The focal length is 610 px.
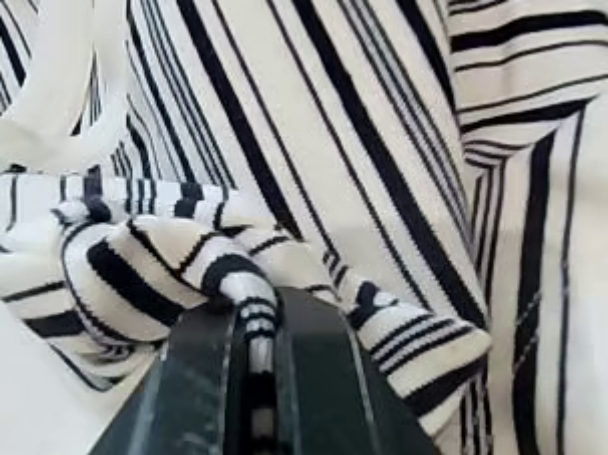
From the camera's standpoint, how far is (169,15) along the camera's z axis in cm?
14.4

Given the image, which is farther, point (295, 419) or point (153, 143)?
point (153, 143)

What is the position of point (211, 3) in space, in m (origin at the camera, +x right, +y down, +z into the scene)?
(-0.021, -0.050, 0.140)

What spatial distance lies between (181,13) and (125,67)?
0.021 meters

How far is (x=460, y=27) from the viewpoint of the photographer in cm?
13.3

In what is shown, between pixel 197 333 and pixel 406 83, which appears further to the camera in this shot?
pixel 406 83

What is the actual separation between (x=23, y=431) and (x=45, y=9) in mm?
121

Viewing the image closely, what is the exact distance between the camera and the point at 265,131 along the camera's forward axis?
12.6 centimetres

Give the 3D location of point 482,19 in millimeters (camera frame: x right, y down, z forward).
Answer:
(37, -43, 132)

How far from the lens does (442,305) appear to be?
108 mm

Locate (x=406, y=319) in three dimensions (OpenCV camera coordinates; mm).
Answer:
(17, 15, 102)

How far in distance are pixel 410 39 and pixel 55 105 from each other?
10.1cm

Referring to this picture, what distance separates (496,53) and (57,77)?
11.9 cm

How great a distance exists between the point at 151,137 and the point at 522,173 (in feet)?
0.260

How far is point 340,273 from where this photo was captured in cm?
11.0

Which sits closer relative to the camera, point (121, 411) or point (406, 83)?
point (121, 411)

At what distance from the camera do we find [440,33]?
0.129 metres

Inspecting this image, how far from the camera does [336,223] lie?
0.116 m

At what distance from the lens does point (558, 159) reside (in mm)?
116

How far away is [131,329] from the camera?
10.0 cm

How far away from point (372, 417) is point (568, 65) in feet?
0.295
